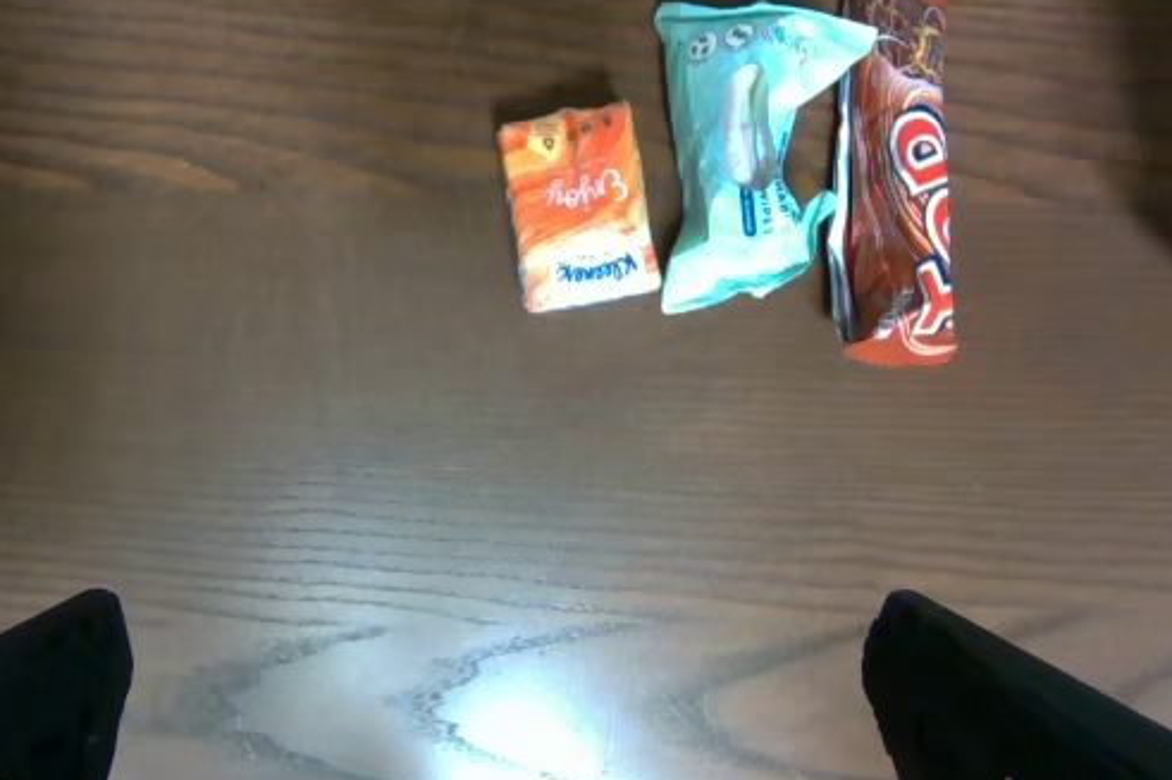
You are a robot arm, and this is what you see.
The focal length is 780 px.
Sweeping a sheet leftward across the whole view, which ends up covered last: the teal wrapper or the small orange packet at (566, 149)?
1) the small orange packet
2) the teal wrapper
1)
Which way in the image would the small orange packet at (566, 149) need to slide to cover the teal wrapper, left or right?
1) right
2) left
1)
